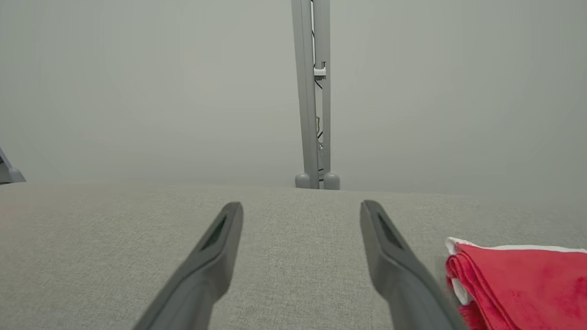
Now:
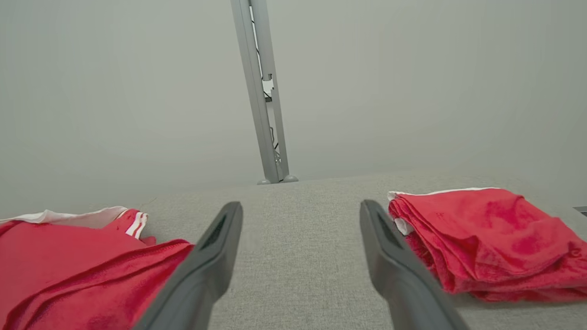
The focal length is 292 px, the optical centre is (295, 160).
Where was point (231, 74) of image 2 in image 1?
[281, 56]
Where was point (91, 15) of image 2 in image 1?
out of view
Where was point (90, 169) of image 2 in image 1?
[136, 138]
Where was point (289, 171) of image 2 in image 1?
[331, 167]
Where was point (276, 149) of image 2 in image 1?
[320, 139]
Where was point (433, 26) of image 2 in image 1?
[527, 21]
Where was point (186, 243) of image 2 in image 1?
hidden
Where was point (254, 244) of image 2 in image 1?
[280, 272]
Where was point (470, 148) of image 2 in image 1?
[546, 169]
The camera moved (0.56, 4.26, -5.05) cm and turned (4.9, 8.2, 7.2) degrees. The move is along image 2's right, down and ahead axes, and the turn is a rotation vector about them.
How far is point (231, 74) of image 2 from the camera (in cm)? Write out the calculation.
Match in image 1: (281, 56)
Lens distortion: small
Corrected for the turn = (281, 56) rotated by (-4.9, -8.2, -7.2) degrees = (228, 87)
Parallax in y = 87 - 74 = 13 px
Pixels from centre = 87 - 160 = -73 px
Depth = (focal length · move down - pixels from centre · move ahead) / parallax = (292 · 4.26 - (-73) · (-5.05)) / 13 = (1243.92 - 368.65) / 13 = 875.27 / 13 = 67.3 cm
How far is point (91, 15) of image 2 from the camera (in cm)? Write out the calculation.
Match in image 1: out of view, so can't triangulate
Depth ≈ 60.9 cm
